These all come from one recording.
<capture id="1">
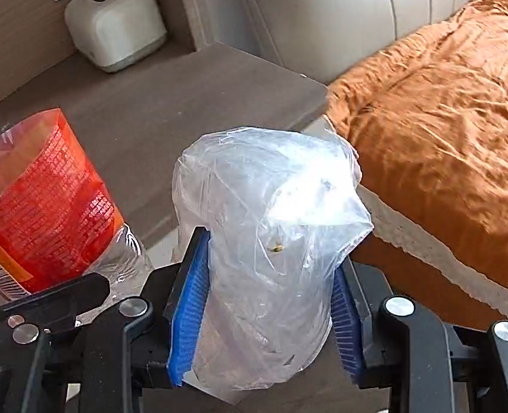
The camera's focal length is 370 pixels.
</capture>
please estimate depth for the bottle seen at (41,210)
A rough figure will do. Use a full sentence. The estimated depth of the bottle seen at (41,210) from the camera is 117 millimetres.
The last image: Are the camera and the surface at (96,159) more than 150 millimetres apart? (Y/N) Y
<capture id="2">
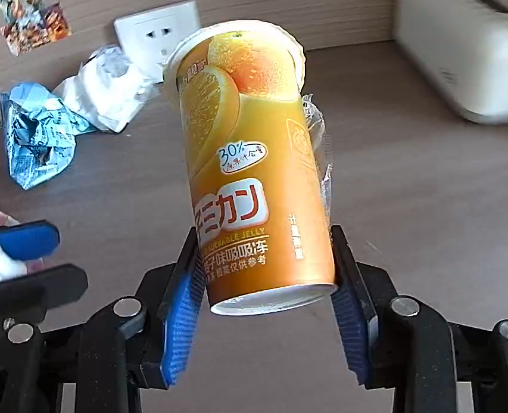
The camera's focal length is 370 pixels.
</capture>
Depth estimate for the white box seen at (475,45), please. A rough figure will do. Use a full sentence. The camera sees the white box seen at (475,45) at a depth of 229 millimetres.
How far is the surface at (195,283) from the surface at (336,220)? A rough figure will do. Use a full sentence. The real-world distance between the surface at (195,283) and the surface at (336,220) is approximately 161 millimetres.
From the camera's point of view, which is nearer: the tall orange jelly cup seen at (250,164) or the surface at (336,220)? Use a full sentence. Of the surface at (336,220) and the tall orange jelly cup seen at (250,164), the one nearer the lens is the tall orange jelly cup seen at (250,164).
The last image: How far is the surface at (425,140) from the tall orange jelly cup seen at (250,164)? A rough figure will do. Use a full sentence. distance from the surface at (425,140) to the tall orange jelly cup seen at (250,164) is roughly 234 millimetres
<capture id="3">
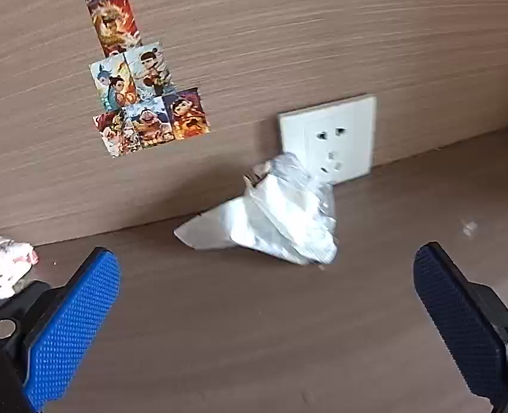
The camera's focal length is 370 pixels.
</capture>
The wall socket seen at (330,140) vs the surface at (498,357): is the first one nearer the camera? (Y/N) N
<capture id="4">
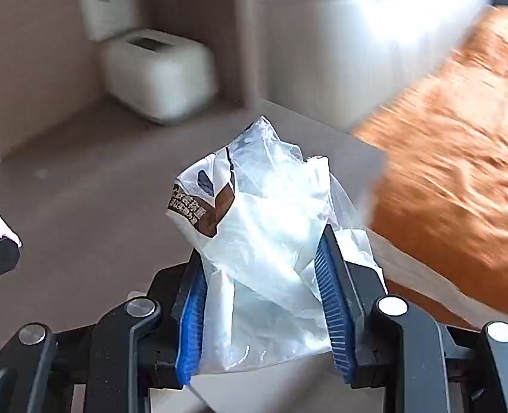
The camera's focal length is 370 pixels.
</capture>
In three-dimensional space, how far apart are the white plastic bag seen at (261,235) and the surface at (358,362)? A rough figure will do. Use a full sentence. In the real scene, the white plastic bag seen at (261,235) and the surface at (358,362) are separated by 45 millimetres, point to point.
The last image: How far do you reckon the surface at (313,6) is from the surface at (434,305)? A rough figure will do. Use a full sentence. In the real scene, the surface at (313,6) and the surface at (434,305) are separated by 678 millimetres, point to point.
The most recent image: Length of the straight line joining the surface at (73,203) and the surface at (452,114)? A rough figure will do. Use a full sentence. The segment joining the surface at (73,203) and the surface at (452,114) has a length of 955 millimetres.
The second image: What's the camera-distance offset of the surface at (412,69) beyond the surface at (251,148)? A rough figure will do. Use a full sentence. The additional distance from the camera to the surface at (412,69), beyond the surface at (251,148), is 241 millimetres.
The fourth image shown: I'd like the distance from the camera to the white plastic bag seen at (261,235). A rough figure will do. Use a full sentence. The white plastic bag seen at (261,235) appears at a camera distance of 101 millimetres.
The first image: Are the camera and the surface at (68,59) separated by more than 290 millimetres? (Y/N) Y
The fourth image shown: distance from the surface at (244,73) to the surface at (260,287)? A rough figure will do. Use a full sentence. A straight line from the surface at (244,73) to the surface at (260,287) would be 419 millimetres long.
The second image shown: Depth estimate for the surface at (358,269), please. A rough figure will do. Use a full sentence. The camera is separated from the surface at (358,269) by 95 millimetres.
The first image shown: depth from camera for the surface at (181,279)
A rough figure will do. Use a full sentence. From where the picture was taken, the surface at (181,279) is about 93 millimetres away.
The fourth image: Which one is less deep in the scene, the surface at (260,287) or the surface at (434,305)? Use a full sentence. Looking at the surface at (260,287) and the surface at (434,305), what sits nearer the lens is the surface at (260,287).
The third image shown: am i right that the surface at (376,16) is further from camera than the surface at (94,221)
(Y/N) N
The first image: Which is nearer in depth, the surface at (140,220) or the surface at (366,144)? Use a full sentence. Between the surface at (140,220) and the surface at (366,144), the one closer to the camera is the surface at (140,220).
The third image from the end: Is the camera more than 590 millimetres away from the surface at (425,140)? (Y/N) N
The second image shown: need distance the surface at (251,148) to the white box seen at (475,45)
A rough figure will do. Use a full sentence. The real-world distance between the surface at (251,148) and the white box seen at (475,45) is approximately 244 millimetres.
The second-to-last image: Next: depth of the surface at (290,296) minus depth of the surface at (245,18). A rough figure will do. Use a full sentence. Relative to the camera, the surface at (290,296) is deeper than the surface at (245,18) by 38 millimetres.
